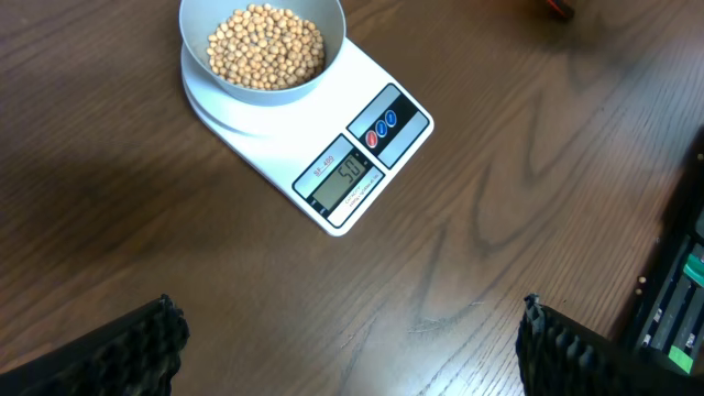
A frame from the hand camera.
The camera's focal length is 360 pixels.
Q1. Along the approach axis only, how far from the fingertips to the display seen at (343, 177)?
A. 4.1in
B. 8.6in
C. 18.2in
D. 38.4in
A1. B.

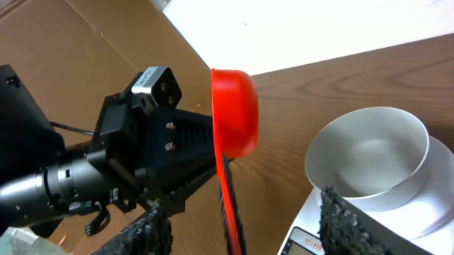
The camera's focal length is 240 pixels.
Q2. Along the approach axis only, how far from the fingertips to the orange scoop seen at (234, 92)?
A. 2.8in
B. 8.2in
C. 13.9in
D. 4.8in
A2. A.

